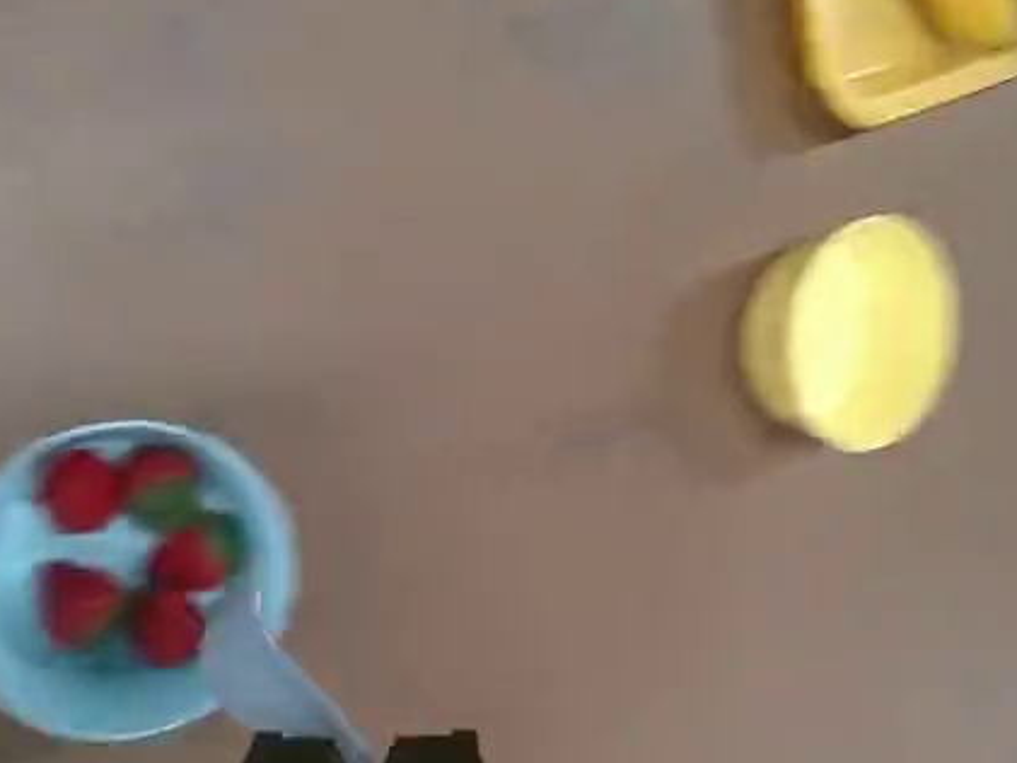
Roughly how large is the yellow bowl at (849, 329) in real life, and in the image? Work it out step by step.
Actual span: about 12.0 cm
Edges: (802, 431), (908, 220)
Apparent span = sqrt((908 - 802)^2 + (431 - 220)^2) = 236 px
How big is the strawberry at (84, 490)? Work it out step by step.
Actual span: about 2.8 cm
Edges: (39, 490), (119, 490)
Apparent span = 119 - 39 = 80 px
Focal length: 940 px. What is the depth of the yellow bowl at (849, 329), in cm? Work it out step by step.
Distance from the camera = focal length * actual span / apparent span = 940 * 12.0 / 236 = 47.8 cm
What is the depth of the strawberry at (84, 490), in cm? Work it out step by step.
Distance from the camera = focal length * actual span / apparent span = 940 * 2.8 / 80 = 32.9 cm
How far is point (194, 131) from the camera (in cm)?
36.2
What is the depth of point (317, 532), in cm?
41.4
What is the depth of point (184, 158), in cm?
36.2
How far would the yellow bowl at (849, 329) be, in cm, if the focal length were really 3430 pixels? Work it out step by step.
Distance from the camera = focal length * actual span / apparent span = 3430 * 12.0 / 236 = 174.4 cm
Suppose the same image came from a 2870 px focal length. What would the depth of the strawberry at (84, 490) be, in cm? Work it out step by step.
Distance from the camera = focal length * actual span / apparent span = 2870 * 2.8 / 80 = 100.4 cm
